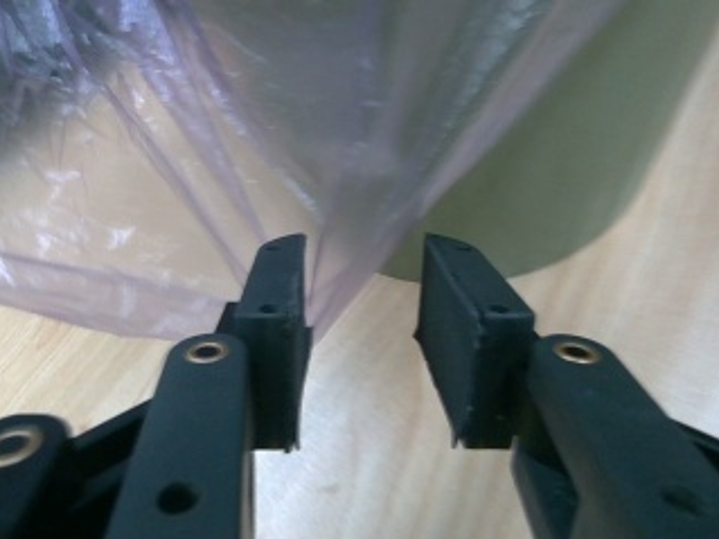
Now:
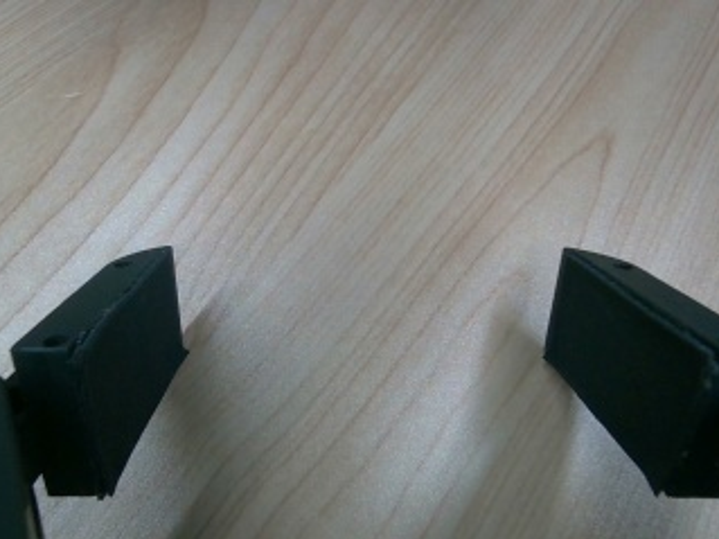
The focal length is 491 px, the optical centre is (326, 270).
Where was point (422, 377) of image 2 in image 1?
out of view
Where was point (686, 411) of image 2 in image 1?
on the gripper
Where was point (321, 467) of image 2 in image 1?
out of view
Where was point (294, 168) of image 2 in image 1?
out of view
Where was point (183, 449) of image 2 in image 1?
out of view
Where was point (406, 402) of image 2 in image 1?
out of view
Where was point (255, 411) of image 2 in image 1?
out of view
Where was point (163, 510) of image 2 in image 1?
out of view
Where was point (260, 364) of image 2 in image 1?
out of view
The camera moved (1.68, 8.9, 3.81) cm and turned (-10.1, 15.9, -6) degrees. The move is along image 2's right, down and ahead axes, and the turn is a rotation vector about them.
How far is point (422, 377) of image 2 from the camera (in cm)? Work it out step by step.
Match in image 1: out of view, so can't triangulate
Estimated depth: about 10.1 cm
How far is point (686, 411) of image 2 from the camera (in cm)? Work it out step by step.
Match in image 1: it moves with the camera, so can't triangulate
Estimated depth: about 6.3 cm
